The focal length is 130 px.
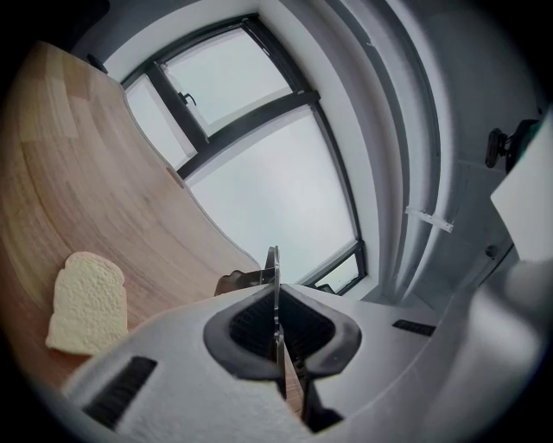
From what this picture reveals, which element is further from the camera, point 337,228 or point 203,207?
point 337,228

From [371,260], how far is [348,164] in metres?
1.37

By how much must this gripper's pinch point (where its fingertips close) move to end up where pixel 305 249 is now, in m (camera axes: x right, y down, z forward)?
(0.300, 0.263, 1.268)

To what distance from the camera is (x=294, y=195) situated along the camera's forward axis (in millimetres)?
1095

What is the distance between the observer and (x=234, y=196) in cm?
95.9

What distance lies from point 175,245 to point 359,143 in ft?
3.72

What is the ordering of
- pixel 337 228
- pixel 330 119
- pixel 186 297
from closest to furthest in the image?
pixel 186 297 < pixel 330 119 < pixel 337 228

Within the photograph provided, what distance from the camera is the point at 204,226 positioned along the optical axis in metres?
0.50

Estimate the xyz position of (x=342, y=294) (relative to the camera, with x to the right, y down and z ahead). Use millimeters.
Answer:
(1118, 1266, 1913)

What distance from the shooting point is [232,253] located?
23.32 inches

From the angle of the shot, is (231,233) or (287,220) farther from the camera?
(287,220)

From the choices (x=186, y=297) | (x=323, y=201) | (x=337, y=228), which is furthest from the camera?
(x=337, y=228)

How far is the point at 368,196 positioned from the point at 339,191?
0.960ft

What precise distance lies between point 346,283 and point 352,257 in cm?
63.6

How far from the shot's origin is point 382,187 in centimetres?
90.4

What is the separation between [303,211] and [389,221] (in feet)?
3.10

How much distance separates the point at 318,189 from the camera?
1143mm

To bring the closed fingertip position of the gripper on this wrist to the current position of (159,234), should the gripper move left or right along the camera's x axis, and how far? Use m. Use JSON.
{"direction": "left", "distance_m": 0.298}

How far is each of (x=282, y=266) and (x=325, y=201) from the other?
813 millimetres

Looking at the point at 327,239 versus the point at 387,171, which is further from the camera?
the point at 327,239

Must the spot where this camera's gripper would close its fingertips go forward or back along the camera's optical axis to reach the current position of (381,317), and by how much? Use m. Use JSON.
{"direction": "back", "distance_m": 0.063}

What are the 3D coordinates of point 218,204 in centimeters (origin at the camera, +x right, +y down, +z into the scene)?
(-45.1, -12.2, 94.3)

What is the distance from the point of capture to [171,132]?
62.0cm

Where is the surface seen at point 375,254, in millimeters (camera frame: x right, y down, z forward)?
(1255, 438, 1405)

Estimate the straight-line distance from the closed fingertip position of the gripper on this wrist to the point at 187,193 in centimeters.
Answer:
60.4

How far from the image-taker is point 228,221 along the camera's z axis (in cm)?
101.8

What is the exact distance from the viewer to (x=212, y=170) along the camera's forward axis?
84.0 cm
